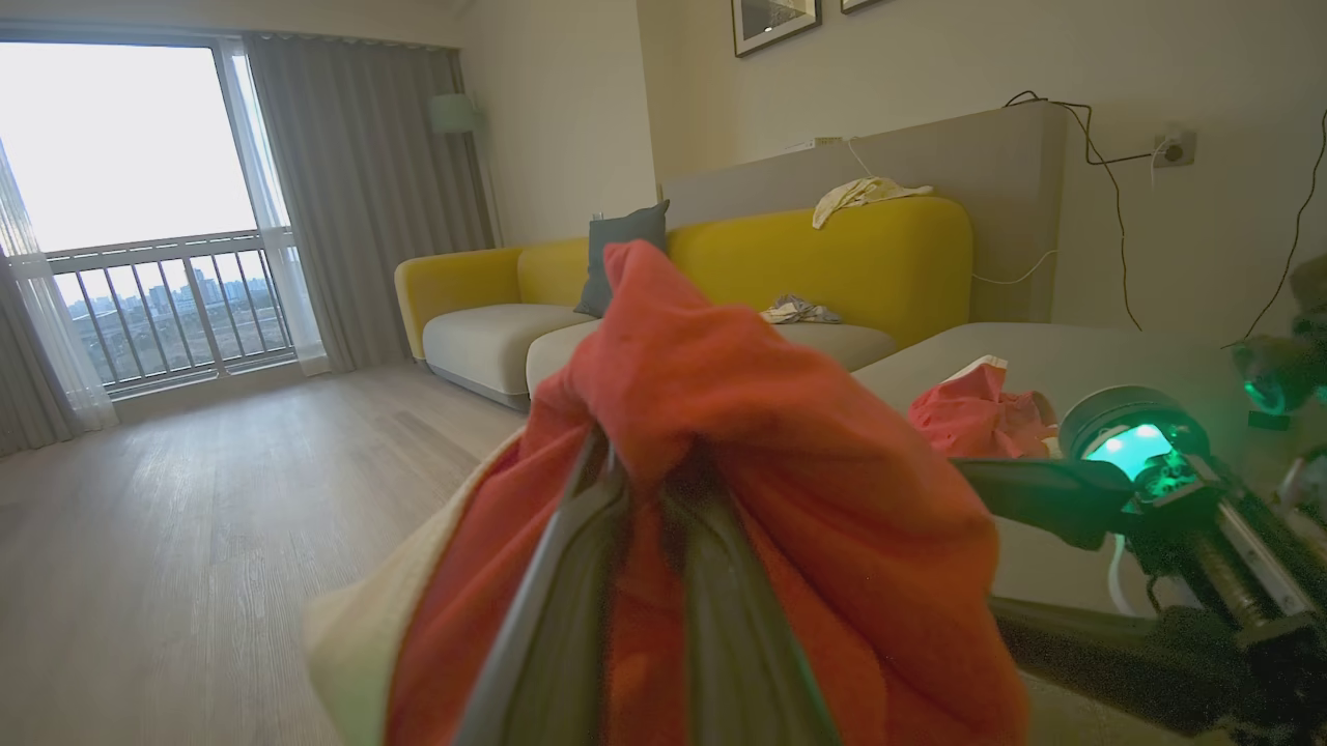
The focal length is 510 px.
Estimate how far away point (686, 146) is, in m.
2.46
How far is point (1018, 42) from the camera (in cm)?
146.2
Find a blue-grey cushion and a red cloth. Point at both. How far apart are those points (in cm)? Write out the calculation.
Blue-grey cushion: at (643, 226), depth ≈ 191.2 cm
Red cloth: at (979, 423), depth ≈ 49.5 cm
Difference in the image plane ≈ 67.5 cm
Depth difference = 191.2 - 49.5 = 141.7 cm
Total distance = √(difference in the image plane² + depth difference²) = √(67.5² + 141.7²) = 157.0 cm
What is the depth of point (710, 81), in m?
2.35
